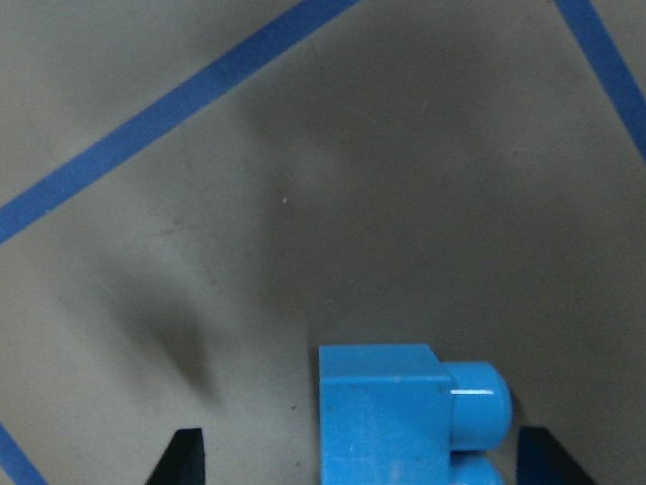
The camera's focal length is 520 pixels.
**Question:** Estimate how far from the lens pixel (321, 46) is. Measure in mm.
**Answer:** 165

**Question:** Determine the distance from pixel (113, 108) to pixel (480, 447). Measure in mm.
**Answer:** 158

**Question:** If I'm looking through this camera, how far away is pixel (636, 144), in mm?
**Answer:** 170

